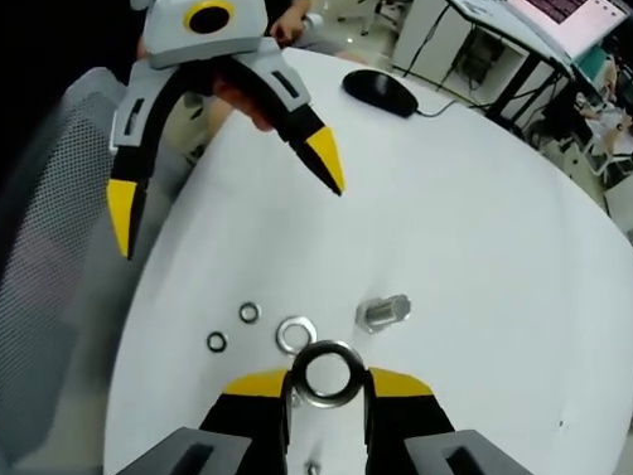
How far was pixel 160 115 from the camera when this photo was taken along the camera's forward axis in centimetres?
14.6

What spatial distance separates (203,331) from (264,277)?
0.074 meters

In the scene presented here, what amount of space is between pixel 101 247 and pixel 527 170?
23.56 inches

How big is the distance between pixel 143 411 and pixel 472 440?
0.869 feet

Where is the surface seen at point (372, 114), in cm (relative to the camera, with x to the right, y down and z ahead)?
(7.5, -16.8, 32.9)

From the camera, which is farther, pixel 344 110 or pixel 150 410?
pixel 344 110

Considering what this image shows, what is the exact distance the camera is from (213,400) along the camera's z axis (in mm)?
189

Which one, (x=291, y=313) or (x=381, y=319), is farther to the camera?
(x=291, y=313)

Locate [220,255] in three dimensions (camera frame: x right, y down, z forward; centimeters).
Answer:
(-9.0, 1.6, 23.8)

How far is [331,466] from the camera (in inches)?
6.88

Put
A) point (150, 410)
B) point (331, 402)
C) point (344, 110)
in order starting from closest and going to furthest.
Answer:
point (331, 402), point (150, 410), point (344, 110)

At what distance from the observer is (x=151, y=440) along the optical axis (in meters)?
0.162

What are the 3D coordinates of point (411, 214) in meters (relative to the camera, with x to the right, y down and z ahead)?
(0.103, -0.025, 0.276)

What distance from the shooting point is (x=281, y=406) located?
73 millimetres

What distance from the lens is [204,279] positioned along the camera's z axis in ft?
0.747

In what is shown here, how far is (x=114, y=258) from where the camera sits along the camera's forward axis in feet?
0.674

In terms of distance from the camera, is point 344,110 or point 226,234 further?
point 344,110

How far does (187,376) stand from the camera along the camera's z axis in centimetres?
19.3

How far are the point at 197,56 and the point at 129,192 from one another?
9.4 centimetres

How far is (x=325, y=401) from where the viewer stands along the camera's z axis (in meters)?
0.118

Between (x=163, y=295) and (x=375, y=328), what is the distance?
195 millimetres

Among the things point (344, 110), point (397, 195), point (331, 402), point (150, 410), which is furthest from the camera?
point (344, 110)

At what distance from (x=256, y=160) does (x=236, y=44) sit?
153mm
